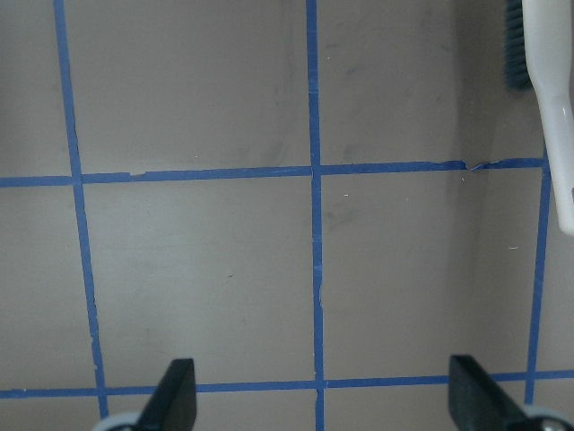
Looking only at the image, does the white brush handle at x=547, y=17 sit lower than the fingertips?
No.
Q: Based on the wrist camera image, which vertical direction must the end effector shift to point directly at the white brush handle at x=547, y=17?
Up.
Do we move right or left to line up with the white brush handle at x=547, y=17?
Right.
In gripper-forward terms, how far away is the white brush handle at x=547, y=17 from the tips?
20.8 cm.
